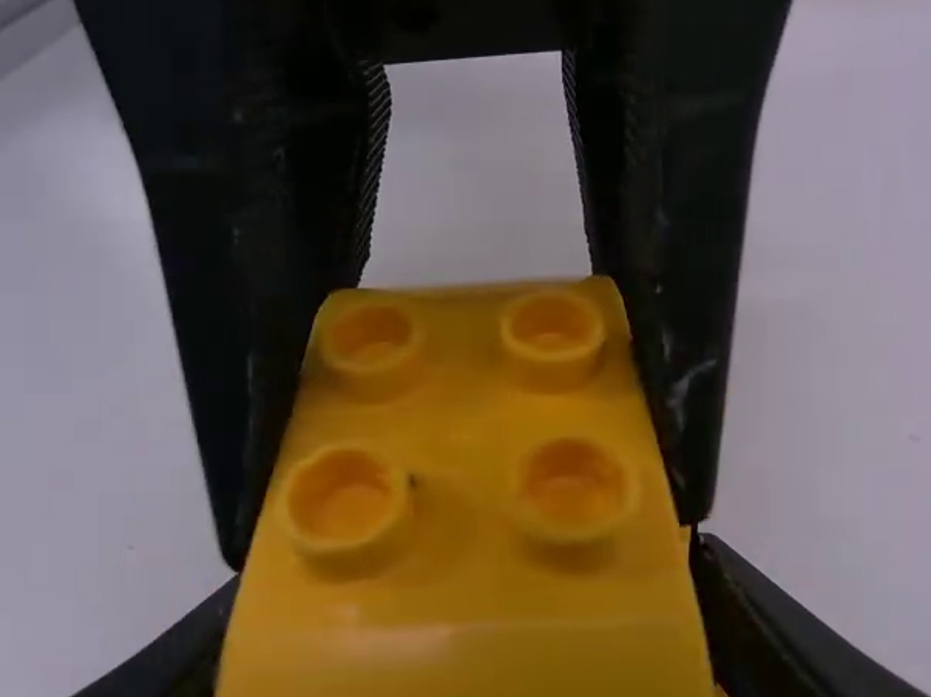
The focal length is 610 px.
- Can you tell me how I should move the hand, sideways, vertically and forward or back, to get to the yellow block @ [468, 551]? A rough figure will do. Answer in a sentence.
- I can touch the yellow block @ [468, 551] with my fingertips by moving 3mm left, 37mm up and 34mm back.
